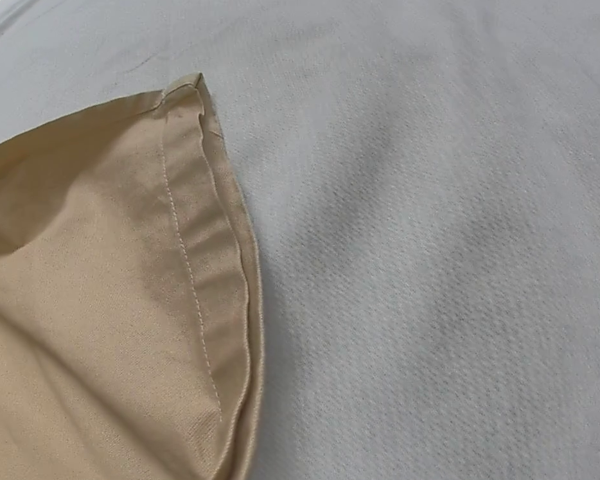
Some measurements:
Where along the depth axis is the spot at (502, 455), counting from the camera?
Answer:
3.3 in
Can you tell how far the spot at (80, 38) is from the camera?
Answer:
10.6 in
10 in: is the spot at (47, 304) farther than that from the camera? True or false?
Answer:
false
I need the actual distance from the spot at (38, 396) to the spot at (47, 304), not the on-screen one.
Answer:
1.6 in
Estimate the distance between the camera and the spot at (490, 182).
Answer:
5.0 in
what is the distance from camera to the spot at (342, 101) minus the distance to the spot at (497, 403)
Answer:
2.6 in
Estimate the camera's range to the spot at (38, 396).
Answer:
3.8 in
